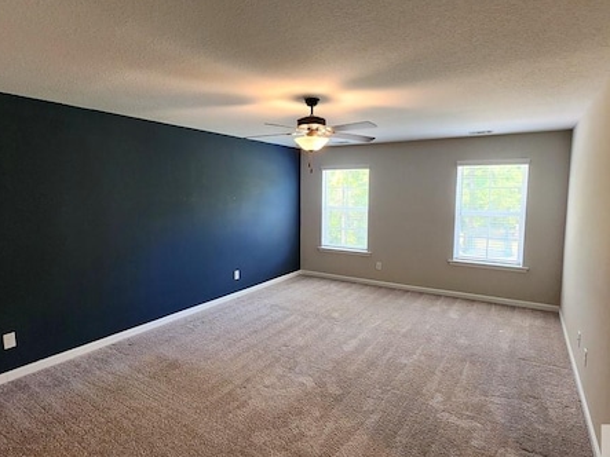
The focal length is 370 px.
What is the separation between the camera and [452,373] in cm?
320

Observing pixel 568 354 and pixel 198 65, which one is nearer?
pixel 198 65

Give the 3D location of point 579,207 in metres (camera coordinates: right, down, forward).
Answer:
(2.56, -0.20, 3.62)

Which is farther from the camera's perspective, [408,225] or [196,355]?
[408,225]

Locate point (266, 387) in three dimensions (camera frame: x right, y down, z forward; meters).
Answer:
(-0.31, 1.25, 2.93)

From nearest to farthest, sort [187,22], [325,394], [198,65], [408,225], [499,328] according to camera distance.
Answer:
[187,22]
[198,65]
[325,394]
[499,328]
[408,225]

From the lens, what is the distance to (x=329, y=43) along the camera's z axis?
1954 mm

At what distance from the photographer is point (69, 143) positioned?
3.31 m

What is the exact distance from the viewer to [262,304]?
500 cm

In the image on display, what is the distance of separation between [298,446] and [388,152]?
14.9ft

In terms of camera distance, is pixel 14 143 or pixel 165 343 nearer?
pixel 14 143

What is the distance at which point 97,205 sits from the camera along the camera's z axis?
3559 mm

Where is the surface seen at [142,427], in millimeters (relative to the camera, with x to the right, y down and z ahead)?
(-1068, 1304, 2400)

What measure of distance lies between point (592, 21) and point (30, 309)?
4204 millimetres

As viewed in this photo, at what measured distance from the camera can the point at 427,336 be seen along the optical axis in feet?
13.1

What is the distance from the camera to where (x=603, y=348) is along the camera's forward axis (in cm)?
230

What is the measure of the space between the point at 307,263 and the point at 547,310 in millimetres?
3603

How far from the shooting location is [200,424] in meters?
2.45

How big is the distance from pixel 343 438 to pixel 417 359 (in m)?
1.36

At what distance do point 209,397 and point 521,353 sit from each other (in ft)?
9.50

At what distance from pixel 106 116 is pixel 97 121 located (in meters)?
0.12

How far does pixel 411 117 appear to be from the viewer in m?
3.85

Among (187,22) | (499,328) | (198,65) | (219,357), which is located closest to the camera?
(187,22)
